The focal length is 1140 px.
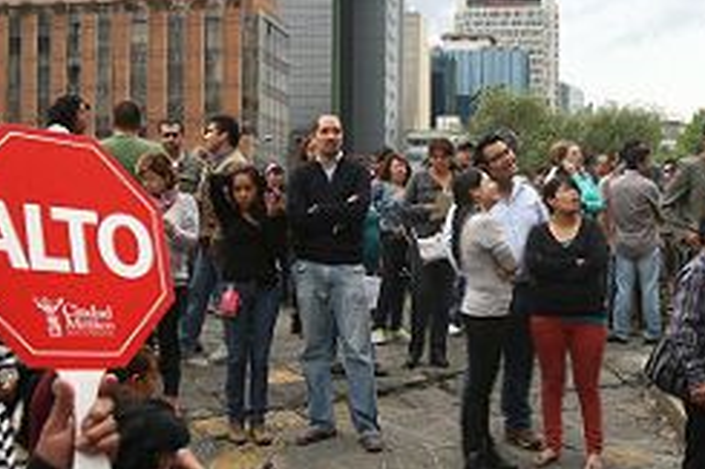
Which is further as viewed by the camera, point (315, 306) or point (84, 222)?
point (315, 306)

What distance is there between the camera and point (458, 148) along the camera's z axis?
1026cm

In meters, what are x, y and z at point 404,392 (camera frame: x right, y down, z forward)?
(0.41, 1.23, 8.86)

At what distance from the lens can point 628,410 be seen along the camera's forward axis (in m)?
8.65

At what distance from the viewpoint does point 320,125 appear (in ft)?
23.9

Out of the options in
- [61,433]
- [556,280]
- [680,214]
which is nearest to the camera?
[61,433]

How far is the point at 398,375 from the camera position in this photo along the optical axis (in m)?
9.34

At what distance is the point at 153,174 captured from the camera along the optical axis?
24.3 feet

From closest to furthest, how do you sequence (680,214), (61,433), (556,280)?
(61,433) → (556,280) → (680,214)

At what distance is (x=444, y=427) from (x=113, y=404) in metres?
6.24

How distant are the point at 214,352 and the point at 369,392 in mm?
3051

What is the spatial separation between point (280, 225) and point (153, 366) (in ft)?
11.1

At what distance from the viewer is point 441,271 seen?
30.6 ft

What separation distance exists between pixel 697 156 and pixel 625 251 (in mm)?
1199

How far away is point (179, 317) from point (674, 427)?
12.3 ft

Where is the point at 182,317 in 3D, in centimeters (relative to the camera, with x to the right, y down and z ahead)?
(-134, 66, 917)

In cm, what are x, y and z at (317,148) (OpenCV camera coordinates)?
(-21, -54, 721)

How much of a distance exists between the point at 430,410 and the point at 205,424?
1.67 meters

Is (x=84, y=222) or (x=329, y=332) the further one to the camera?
(x=329, y=332)

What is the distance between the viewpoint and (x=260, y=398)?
7.37 meters

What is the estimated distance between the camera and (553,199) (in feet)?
22.8

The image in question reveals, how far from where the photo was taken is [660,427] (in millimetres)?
8176
